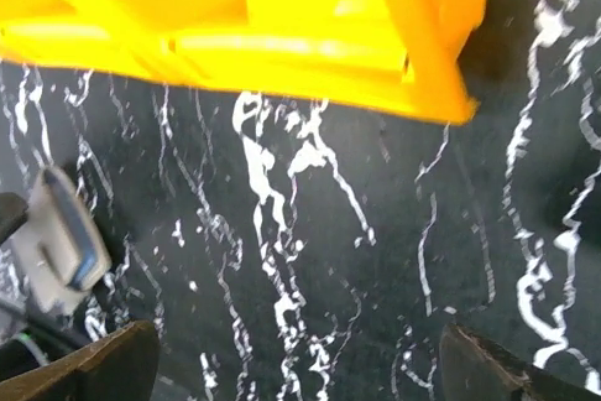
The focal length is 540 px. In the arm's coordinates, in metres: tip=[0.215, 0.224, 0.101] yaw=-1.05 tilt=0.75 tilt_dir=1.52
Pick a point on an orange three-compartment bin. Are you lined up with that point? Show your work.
Orange three-compartment bin: at (346, 35)
Where the gripper would land if lowered vertically: (440, 228)
Error right in the image ≈ -0.011 m
Error up in the image ≈ 0.073 m
Image right, in the arm's axes = (cos(yaw), sin(yaw)) = (cos(-1.05), sin(-1.05)) = (0.498, -0.867)
Image up, in the arm's axes = (-sin(yaw), cos(yaw)) = (0.867, 0.498)
Move = error right * image right + error up * image up = -0.011 * (0.498, -0.867) + 0.073 * (0.867, 0.498) = (0.058, 0.046) m
New position = tip + move = (0.215, 0.224) + (0.058, 0.046) = (0.273, 0.270) m
Length of the move = sqrt(0.058^2 + 0.046^2) = 0.074 m
Lined up (within 0.02 m)? 0.074 >= 0.02, so no
